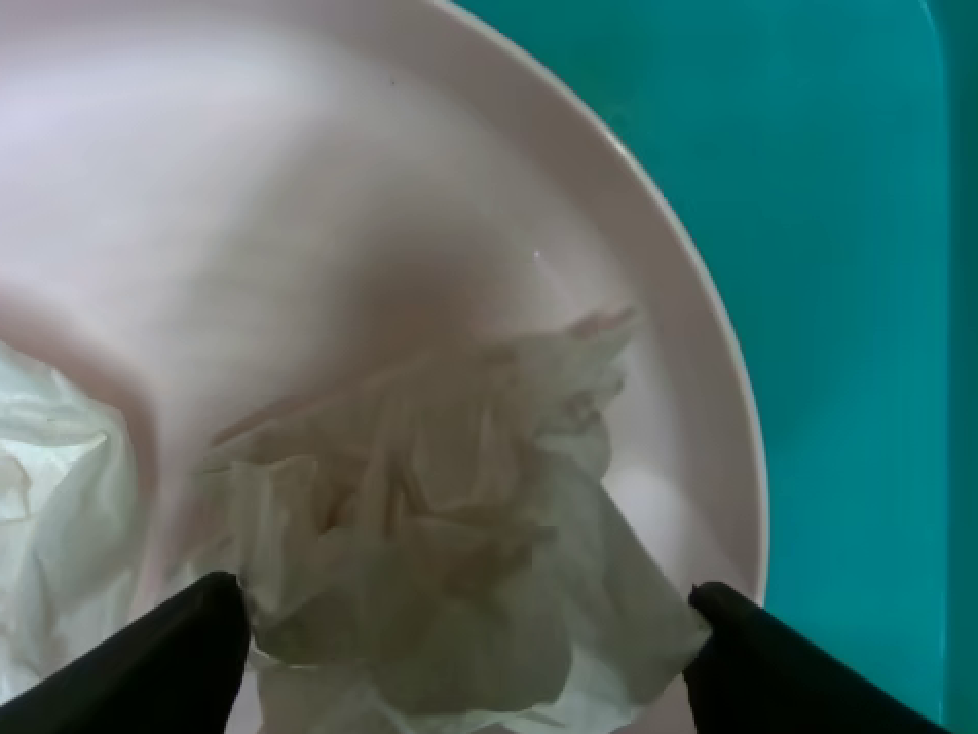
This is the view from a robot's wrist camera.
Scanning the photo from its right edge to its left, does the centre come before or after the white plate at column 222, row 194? before
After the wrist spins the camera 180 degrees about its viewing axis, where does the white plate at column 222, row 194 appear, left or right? right
